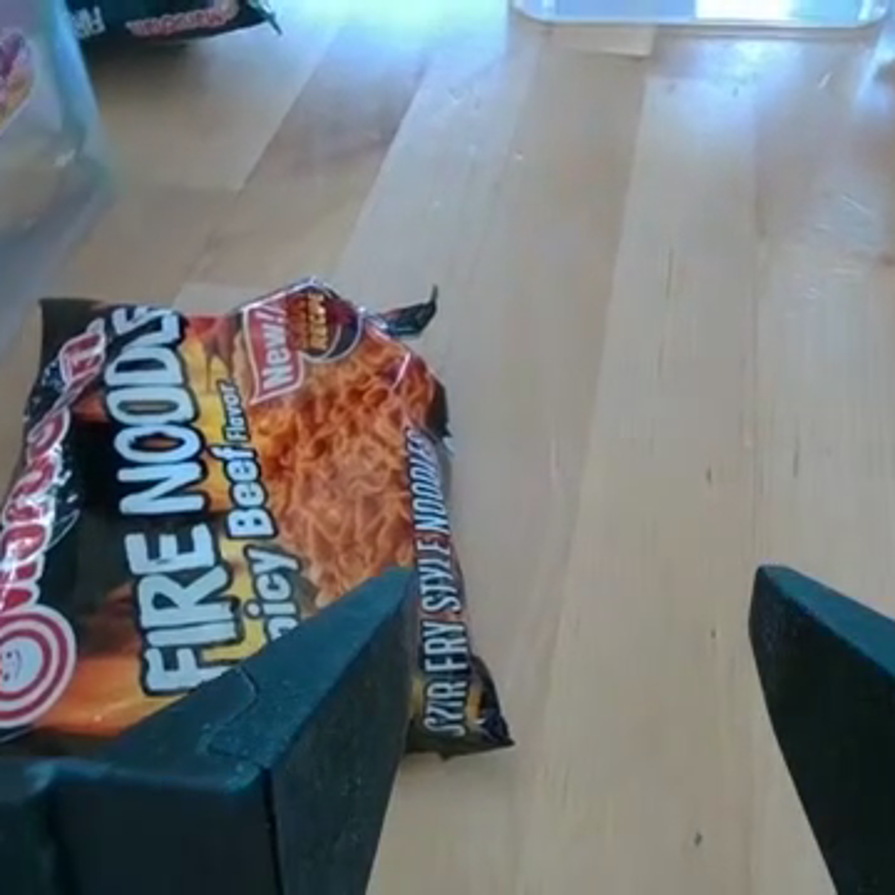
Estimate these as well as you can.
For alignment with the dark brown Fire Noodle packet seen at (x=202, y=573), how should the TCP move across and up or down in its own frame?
74 mm to the left, then 25 mm down
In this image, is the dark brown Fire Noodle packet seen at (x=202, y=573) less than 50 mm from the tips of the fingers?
No
